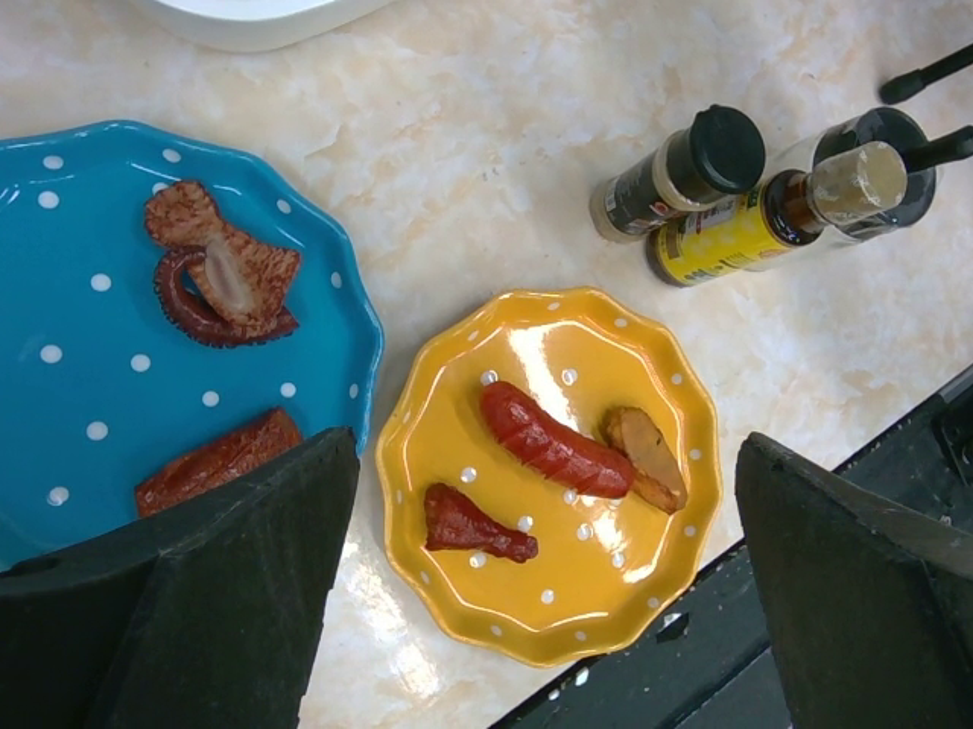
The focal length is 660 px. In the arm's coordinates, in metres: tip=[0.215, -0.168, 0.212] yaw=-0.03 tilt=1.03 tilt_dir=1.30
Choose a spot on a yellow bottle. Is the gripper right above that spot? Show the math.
Yellow bottle: pixel (763, 224)
Spot straight below the gripper: (402, 444)
Offset right in the picture ≈ 0.150 m
Offset up in the picture ≈ 0.103 m
Picture right, in the arm's axes = (cos(yaw), sin(yaw)) = (cos(-0.03), sin(-0.03)) = (1.000, -0.030)
Picture up, in the arm's axes = (-sin(yaw), cos(yaw)) = (0.030, 1.000)
Move = offset right * picture right + offset up * picture up = 0.150 * (1.000, -0.030) + 0.103 * (0.030, 1.000) = (0.153, 0.098) m
Target = tip + move = (0.215, -0.168) + (0.153, 0.098) = (0.368, -0.070) m
Length of the move = sqrt(0.153^2 + 0.098^2) = 0.182 m
Lined up (within 0.02 m)? 0.182 >= 0.02, so no
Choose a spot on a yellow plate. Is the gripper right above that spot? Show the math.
Yellow plate: pixel (558, 608)
Spot straight below the gripper: (402, 444)
Offset right in the picture ≈ 0.087 m
Offset up in the picture ≈ -0.087 m
Picture right, in the arm's axes = (cos(yaw), sin(yaw)) = (cos(-0.03), sin(-0.03)) = (1.000, -0.030)
Picture up, in the arm's axes = (-sin(yaw), cos(yaw)) = (0.030, 1.000)
Move = offset right * picture right + offset up * picture up = 0.087 * (1.000, -0.030) + (-0.087) * (0.030, 1.000) = (0.084, -0.090) m
Target = tip + move = (0.215, -0.168) + (0.084, -0.090) = (0.299, -0.258) m
Length of the move = sqrt(0.084^2 + (-0.090)^2) = 0.123 m
Lined up (within 0.02 m)? 0.123 >= 0.02, so no
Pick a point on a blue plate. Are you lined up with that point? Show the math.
Blue plate: pixel (52, 391)
Spot straight below the gripper: (402, 444)
Offset right in the picture ≈ -0.147 m
Offset up in the picture ≈ 0.023 m
Picture right, in the arm's axes = (cos(yaw), sin(yaw)) = (cos(-0.03), sin(-0.03)) = (1.000, -0.030)
Picture up, in the arm's axes = (-sin(yaw), cos(yaw)) = (0.030, 1.000)
Move = offset right * picture right + offset up * picture up = -0.147 * (1.000, -0.030) + 0.023 * (0.030, 1.000) = (-0.146, 0.027) m
Target = tip + move = (0.215, -0.168) + (-0.146, 0.027) = (0.069, -0.141) m
Length of the move = sqrt((-0.146)^2 + 0.027^2) = 0.148 m
Lined up (within 0.02 m)? 0.148 >= 0.02, so no
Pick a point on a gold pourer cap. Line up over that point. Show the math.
Gold pourer cap: pixel (858, 181)
Spot straight below the gripper: (402, 444)
Offset right in the picture ≈ 0.154 m
Offset up in the picture ≈ 0.105 m
Picture right, in the arm's axes = (cos(yaw), sin(yaw)) = (cos(-0.03), sin(-0.03)) = (1.000, -0.030)
Picture up, in the arm's axes = (-sin(yaw), cos(yaw)) = (0.030, 1.000)
Move = offset right * picture right + offset up * picture up = 0.154 * (1.000, -0.030) + 0.105 * (0.030, 1.000) = (0.157, 0.100) m
Target = tip + move = (0.215, -0.168) + (0.157, 0.100) = (0.372, -0.068) m
Length of the move = sqrt(0.157^2 + 0.100^2) = 0.186 m
Already lined up (within 0.02 m)? 0.186 >= 0.02, so no
